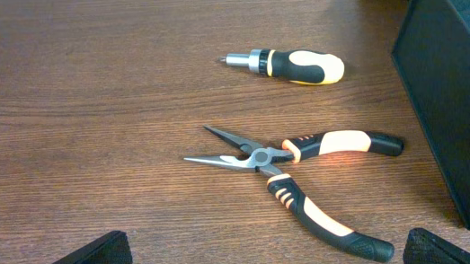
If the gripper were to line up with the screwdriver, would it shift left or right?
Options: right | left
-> right
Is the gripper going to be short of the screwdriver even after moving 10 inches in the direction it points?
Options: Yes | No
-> No
